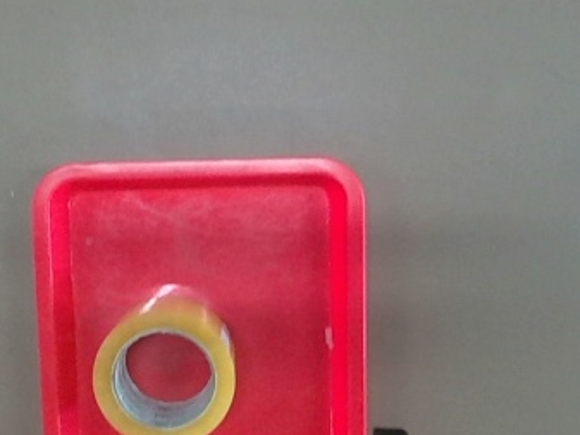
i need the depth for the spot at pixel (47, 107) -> 53.6 cm.
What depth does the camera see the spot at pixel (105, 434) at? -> 56.7 cm.
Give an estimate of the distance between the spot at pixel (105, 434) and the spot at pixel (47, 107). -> 28.4 cm.
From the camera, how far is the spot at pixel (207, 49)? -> 54.3 cm.
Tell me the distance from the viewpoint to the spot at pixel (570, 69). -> 56.9 cm.
